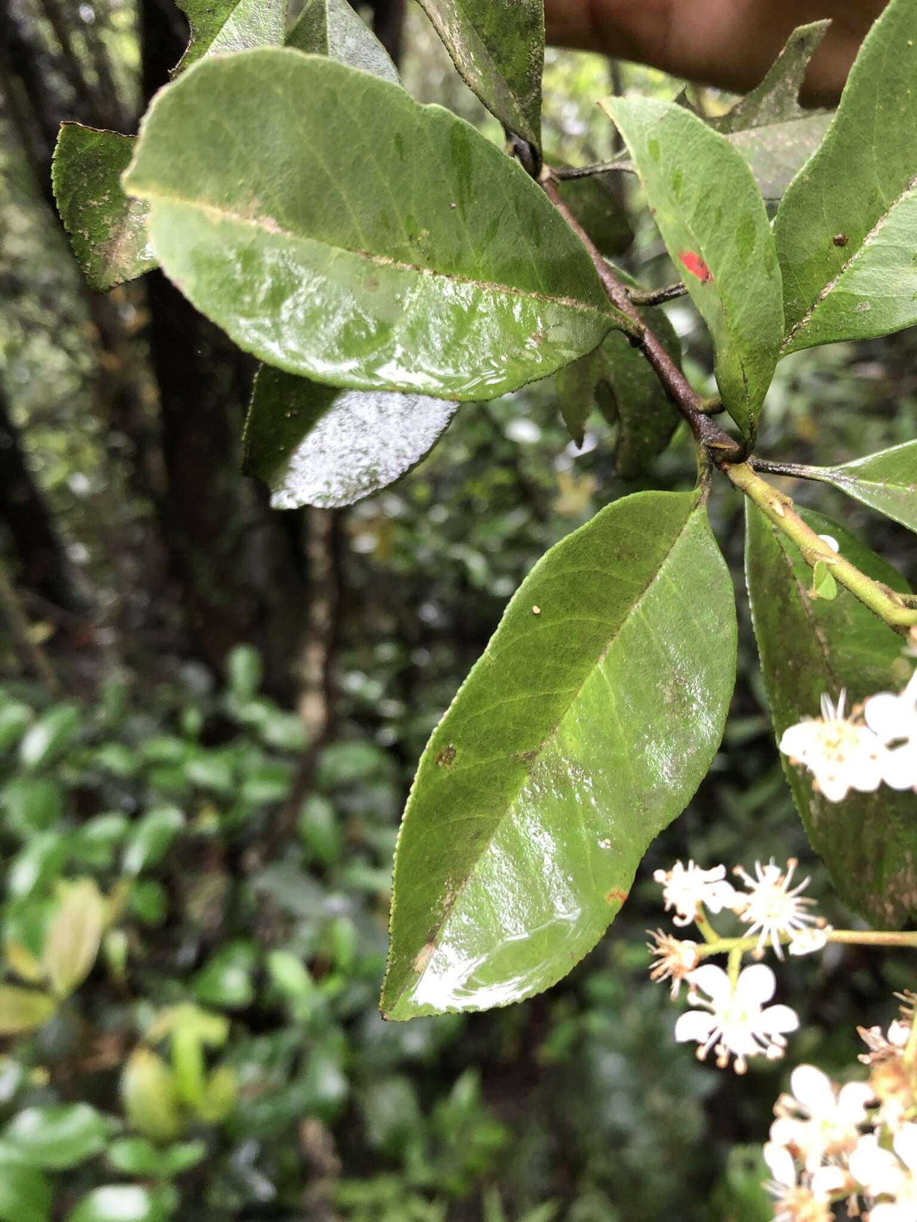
Q1. Report the point-to-point distance between the leaf midrib near (x=539, y=753) and the thin twig near (x=652, y=343). In cm, please.
A1. 5.4

Q2. What's the depth of the leaf midrib near (x=539, y=753) in this frame (cm)?
A2. 10.6

Q3. How far is the white flower near (x=735, y=1015) away from the flower cluster near (x=735, y=987) (cm)?
A3. 0.3

Q4. Is distance camera to the thin twig near (x=652, y=343) smaller than 20 cm? Write 1 for yes and 0 for no.
A4. 1

